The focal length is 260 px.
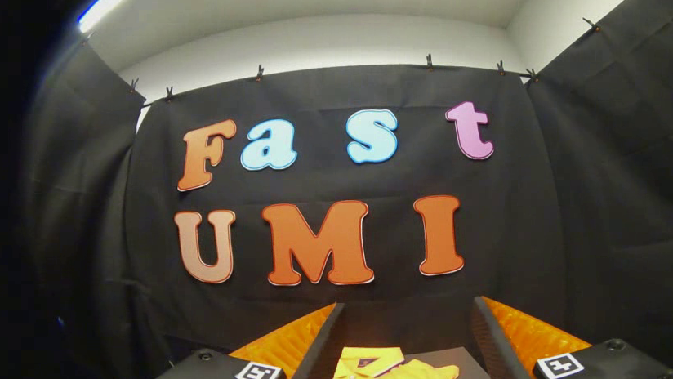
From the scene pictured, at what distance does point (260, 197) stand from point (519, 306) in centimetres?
109.8

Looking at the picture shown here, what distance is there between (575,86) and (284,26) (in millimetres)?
2165

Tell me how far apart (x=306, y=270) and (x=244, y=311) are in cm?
33.5

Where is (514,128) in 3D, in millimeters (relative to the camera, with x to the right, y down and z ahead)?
(744, -311, 913)

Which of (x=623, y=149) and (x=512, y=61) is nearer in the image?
(x=623, y=149)

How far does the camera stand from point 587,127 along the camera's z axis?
648mm

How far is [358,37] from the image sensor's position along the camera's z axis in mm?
1714

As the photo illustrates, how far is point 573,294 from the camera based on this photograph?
64.2 cm

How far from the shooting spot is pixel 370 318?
2.643ft

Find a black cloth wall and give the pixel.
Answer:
(82, 219)

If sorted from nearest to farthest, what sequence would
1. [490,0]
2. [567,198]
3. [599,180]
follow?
[599,180]
[567,198]
[490,0]

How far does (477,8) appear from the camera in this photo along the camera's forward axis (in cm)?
151.3

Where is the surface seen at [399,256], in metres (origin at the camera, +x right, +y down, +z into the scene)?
(0.206, 0.260, 0.847)

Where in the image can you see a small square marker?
(257,372)

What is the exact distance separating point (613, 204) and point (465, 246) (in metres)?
0.609

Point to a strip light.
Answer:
(104, 2)

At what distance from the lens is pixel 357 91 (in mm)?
1026

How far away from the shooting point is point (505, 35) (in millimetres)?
1653

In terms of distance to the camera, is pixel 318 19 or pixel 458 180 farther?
pixel 318 19

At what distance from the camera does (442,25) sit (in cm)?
171.1
